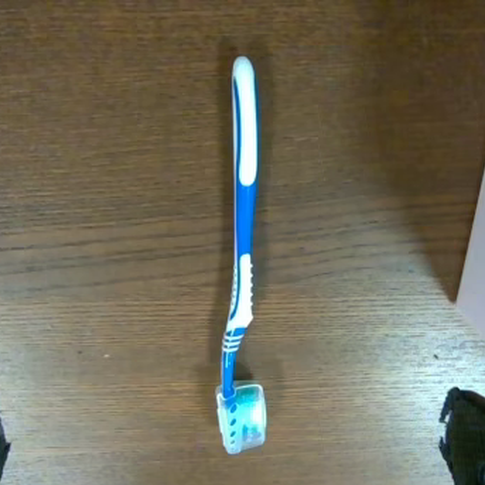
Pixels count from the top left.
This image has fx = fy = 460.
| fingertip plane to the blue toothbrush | 0.11m |
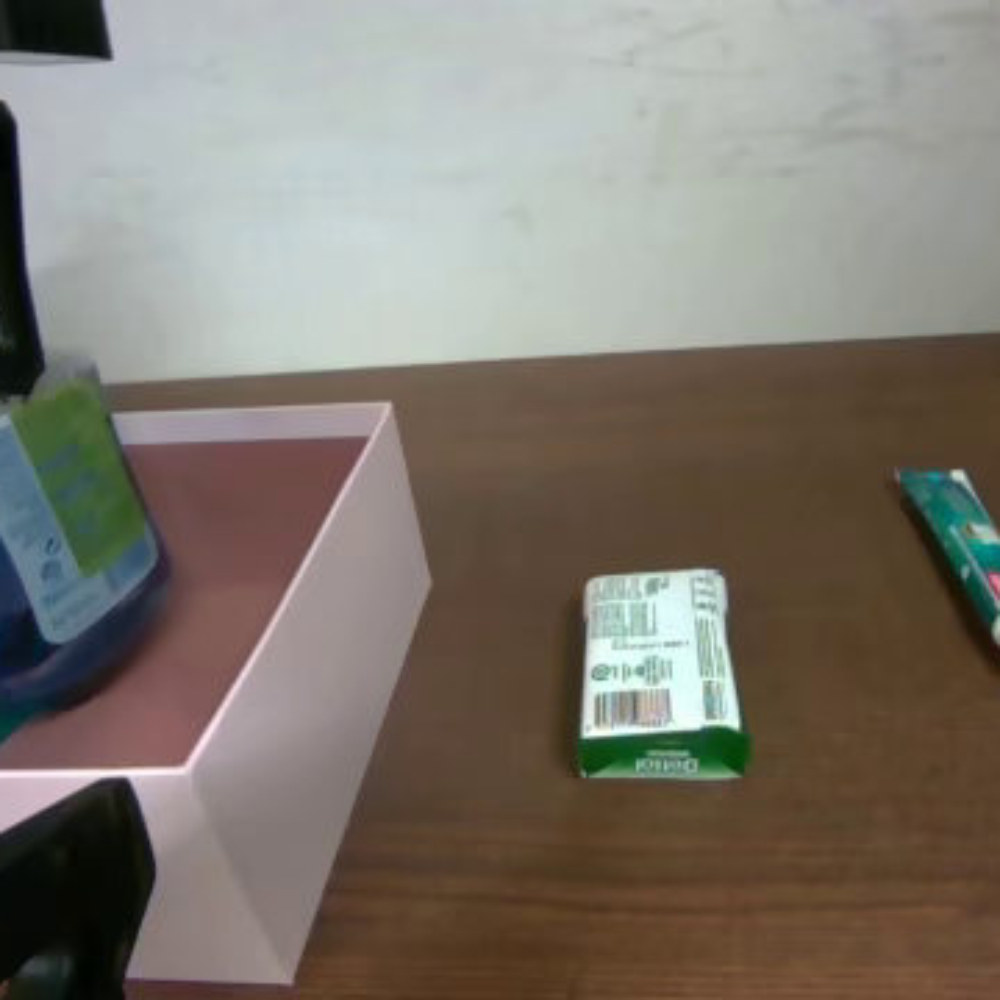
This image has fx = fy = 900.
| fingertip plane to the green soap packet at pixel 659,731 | 0.16m |
